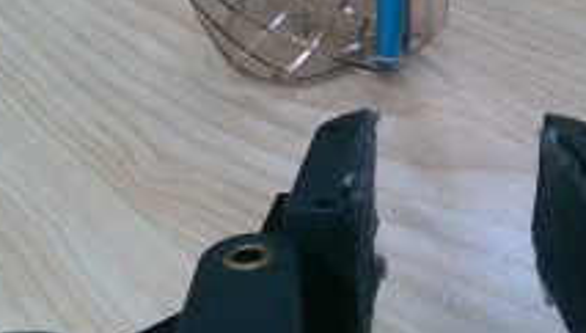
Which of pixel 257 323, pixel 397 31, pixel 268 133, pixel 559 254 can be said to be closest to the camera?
pixel 257 323

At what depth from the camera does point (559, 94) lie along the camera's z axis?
0.18m

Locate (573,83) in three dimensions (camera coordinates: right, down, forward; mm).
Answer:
(93, -27, 184)

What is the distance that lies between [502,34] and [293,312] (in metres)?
0.17

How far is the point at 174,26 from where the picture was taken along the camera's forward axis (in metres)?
0.25

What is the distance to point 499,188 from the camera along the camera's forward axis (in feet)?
0.56

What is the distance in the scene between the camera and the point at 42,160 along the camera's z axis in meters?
0.23

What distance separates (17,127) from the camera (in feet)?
0.78

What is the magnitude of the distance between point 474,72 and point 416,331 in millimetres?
93

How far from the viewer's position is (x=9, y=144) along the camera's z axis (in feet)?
0.77

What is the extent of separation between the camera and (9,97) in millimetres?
251

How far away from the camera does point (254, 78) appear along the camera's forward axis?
224mm

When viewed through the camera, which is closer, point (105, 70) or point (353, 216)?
point (353, 216)

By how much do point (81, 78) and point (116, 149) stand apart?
45 millimetres

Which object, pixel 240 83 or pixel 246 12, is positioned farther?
pixel 240 83

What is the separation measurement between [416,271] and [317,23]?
88 mm

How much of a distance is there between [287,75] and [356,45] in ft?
0.09

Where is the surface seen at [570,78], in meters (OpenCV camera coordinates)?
(0.092, -0.029, 0.186)

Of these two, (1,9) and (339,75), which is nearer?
(339,75)

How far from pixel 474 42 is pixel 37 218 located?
157 mm

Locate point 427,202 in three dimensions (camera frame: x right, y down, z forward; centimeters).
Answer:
(4.0, 1.1, 17.3)

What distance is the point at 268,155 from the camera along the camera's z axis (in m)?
0.20

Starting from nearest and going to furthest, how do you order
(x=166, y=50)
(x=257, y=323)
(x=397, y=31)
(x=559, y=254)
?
(x=257, y=323), (x=559, y=254), (x=397, y=31), (x=166, y=50)
